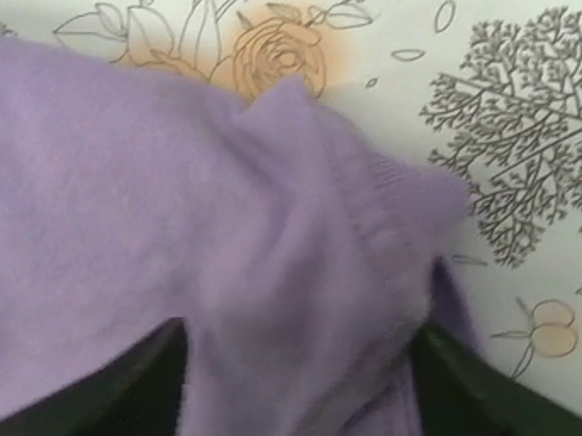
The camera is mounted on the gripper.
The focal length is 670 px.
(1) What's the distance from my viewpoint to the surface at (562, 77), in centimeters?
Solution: about 15.2 centimeters
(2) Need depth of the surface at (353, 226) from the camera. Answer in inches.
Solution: about 5.6 inches
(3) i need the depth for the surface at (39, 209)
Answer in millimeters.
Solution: about 157 millimeters
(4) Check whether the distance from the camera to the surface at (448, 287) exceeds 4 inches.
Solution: yes
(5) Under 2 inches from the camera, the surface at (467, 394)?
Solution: no
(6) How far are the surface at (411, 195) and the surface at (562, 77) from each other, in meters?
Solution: about 0.045 meters
